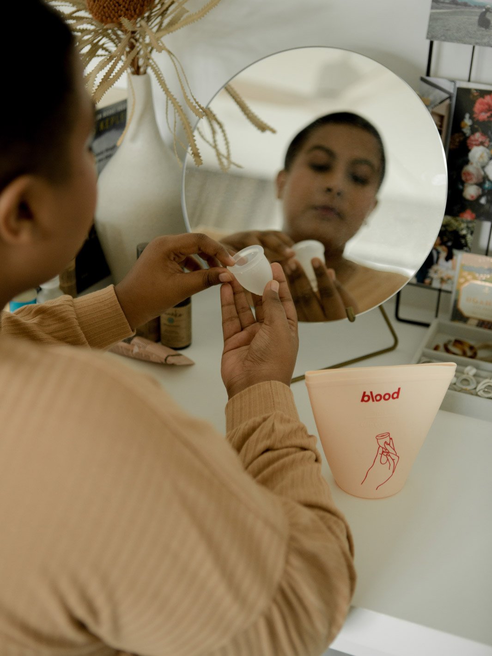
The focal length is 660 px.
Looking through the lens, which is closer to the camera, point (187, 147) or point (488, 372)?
point (488, 372)

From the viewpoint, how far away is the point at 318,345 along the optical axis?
106cm

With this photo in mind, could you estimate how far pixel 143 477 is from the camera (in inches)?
15.9

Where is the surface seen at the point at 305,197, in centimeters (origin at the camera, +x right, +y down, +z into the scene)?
(9, -20, 100)

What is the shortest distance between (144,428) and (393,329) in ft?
2.29

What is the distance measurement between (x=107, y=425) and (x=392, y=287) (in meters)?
0.68

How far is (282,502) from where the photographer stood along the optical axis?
1.72ft

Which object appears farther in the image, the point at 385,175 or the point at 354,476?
the point at 385,175

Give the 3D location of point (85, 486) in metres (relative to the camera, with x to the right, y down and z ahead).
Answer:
(-0.10, 0.09, 0.40)

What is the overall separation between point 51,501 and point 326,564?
220 millimetres

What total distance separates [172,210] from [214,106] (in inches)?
7.0

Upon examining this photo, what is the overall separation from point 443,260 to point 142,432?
2.65 feet

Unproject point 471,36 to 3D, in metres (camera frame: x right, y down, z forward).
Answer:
(0.32, -0.42, 0.94)

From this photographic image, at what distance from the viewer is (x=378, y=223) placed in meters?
0.98

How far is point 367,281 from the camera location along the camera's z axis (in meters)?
1.00

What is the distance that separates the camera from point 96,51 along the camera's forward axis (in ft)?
3.16

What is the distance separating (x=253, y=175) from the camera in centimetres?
104

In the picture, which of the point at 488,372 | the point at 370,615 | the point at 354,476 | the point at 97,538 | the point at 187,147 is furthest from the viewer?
the point at 187,147

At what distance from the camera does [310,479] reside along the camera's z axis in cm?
56

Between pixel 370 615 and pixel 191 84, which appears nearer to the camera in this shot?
pixel 370 615

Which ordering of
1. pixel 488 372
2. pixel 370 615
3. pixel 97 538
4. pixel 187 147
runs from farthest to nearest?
pixel 187 147 → pixel 488 372 → pixel 370 615 → pixel 97 538

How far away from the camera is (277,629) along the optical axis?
0.47m

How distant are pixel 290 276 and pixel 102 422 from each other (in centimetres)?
65
